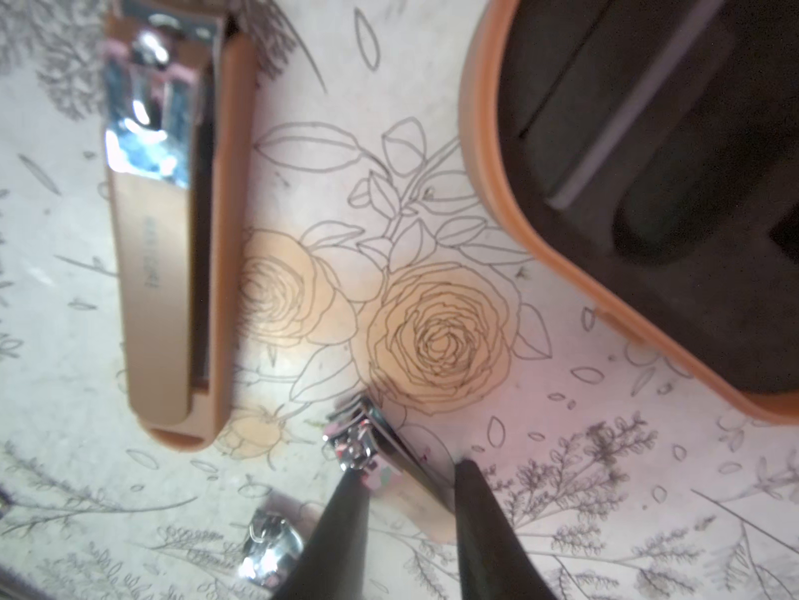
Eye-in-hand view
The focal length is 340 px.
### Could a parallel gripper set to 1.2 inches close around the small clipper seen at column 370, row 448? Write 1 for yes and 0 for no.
1

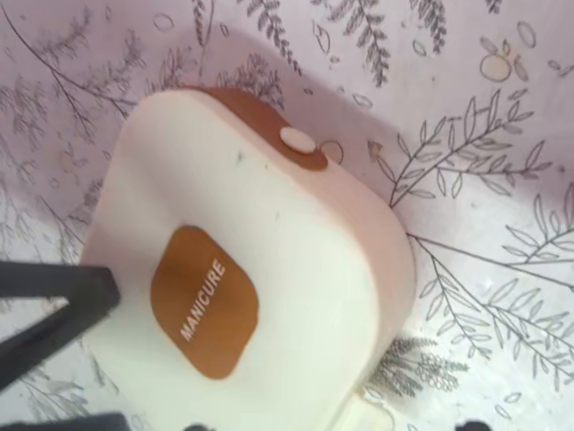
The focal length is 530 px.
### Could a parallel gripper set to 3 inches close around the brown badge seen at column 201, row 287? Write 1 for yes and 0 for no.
1

